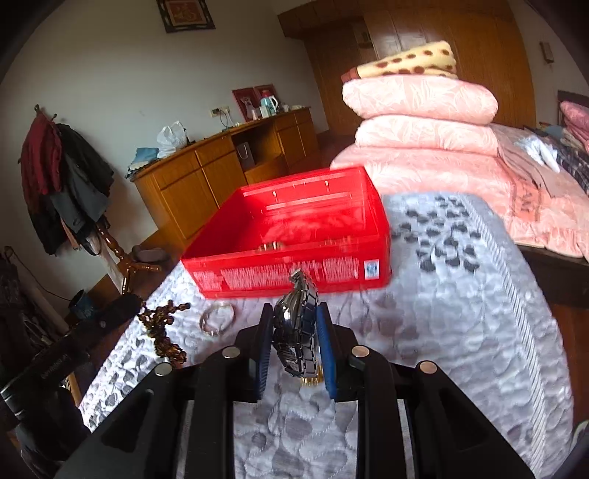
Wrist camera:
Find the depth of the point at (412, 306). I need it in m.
0.20
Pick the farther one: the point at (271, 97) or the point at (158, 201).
point at (271, 97)
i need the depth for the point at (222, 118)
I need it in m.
2.05
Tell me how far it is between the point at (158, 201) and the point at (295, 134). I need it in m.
1.72
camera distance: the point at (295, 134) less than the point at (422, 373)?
no
